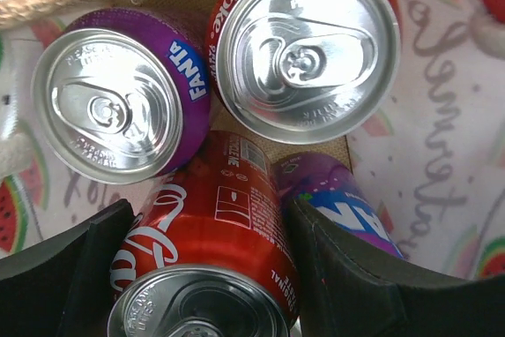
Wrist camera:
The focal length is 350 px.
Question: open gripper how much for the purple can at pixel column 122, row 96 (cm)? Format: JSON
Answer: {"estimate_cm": 6.1}

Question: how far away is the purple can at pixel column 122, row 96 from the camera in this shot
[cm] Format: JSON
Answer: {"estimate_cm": 11.3}

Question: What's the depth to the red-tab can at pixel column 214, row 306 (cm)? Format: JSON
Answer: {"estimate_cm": 9.6}

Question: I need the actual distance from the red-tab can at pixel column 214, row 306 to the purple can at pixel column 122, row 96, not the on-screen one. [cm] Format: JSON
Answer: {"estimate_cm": 7.1}

